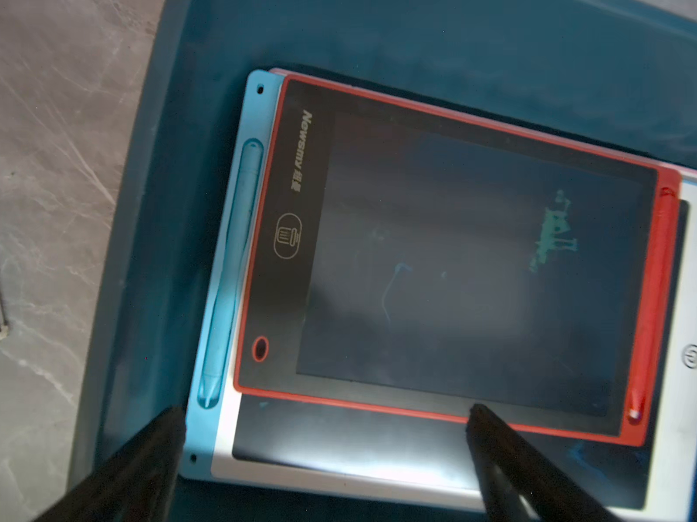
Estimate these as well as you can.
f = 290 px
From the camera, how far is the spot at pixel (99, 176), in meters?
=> 0.147m
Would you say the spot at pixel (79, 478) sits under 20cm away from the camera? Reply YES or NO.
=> YES
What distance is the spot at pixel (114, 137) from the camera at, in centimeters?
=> 14.8cm
